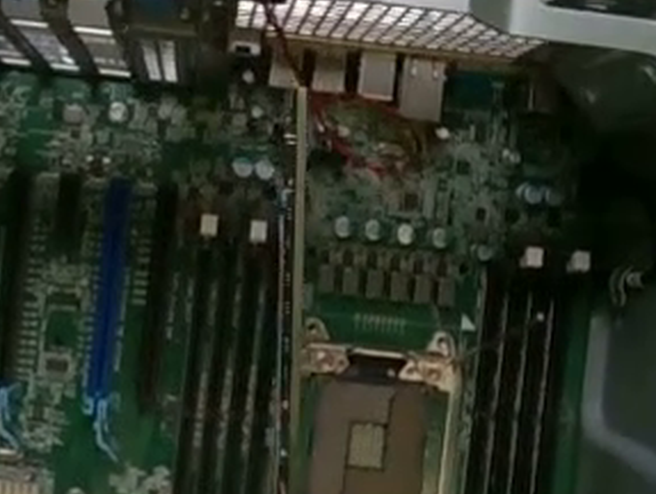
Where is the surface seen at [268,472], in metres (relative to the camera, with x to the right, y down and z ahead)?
(-0.026, 0.096, 0.386)

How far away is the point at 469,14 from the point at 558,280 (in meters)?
0.186

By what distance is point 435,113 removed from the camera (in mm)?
365

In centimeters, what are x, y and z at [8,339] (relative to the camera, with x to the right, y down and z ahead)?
(-13.4, 3.9, 36.4)

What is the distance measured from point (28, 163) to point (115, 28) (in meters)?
0.118

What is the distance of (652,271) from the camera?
1.198 feet

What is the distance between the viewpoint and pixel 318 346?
387mm

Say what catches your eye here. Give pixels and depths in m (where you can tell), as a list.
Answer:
- socket (364, 437): 0.392 m
- ram (302, 321)

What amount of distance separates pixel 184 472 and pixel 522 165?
19.6 centimetres

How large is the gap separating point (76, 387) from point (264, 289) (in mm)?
90

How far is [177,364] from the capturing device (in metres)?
0.381

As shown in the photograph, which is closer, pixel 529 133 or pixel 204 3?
pixel 204 3

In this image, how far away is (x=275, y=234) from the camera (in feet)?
1.247

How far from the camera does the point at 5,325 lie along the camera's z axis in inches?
14.39

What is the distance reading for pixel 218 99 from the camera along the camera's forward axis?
382 millimetres

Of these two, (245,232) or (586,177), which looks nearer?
(245,232)

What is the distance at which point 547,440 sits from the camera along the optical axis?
0.404 m
